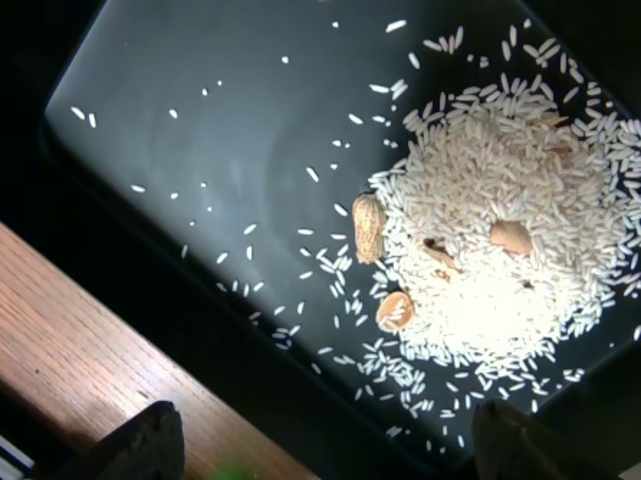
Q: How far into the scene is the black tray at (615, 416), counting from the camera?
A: Approx. 7.3 inches
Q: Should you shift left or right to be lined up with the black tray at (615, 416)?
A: Right
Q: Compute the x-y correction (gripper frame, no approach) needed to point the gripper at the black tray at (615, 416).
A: Right 4.6 inches and down 2.6 inches
